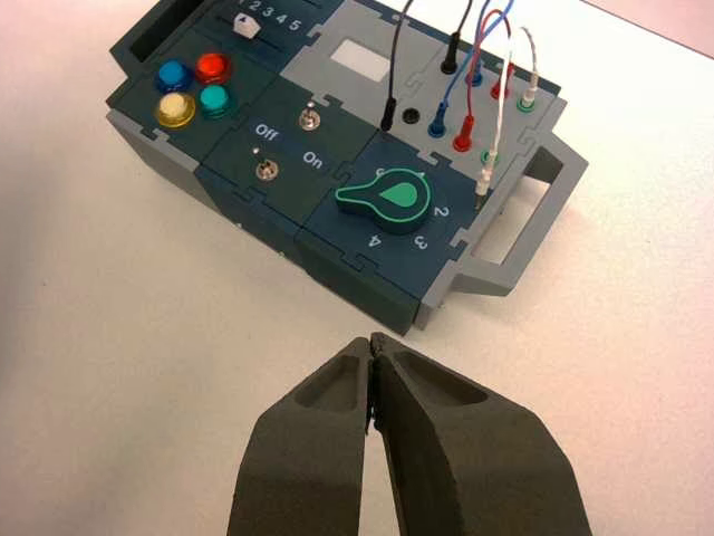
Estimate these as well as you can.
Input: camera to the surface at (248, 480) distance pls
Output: 6.9cm.
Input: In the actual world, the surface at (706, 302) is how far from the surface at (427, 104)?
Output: 28.0cm.
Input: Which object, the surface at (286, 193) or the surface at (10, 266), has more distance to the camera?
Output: The surface at (10, 266).
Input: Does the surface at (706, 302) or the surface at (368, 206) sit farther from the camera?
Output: The surface at (706, 302).
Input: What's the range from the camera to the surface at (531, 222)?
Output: 33.3cm.
